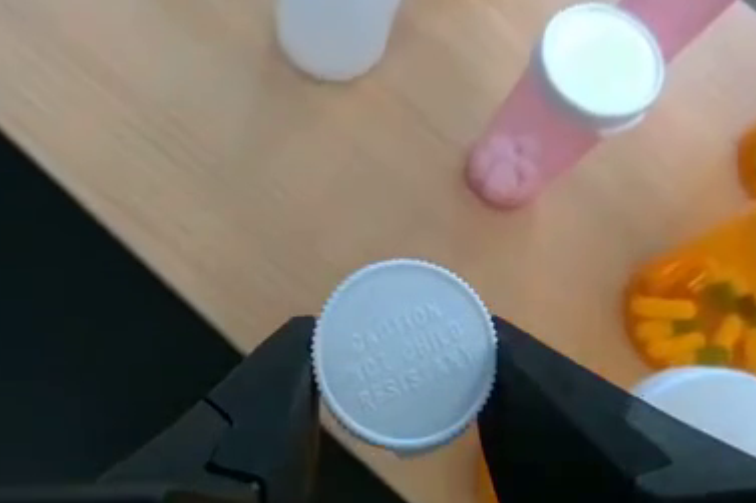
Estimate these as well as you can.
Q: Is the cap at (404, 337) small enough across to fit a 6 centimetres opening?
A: yep
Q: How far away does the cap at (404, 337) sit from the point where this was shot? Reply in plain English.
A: Its depth is about 9.2 centimetres.
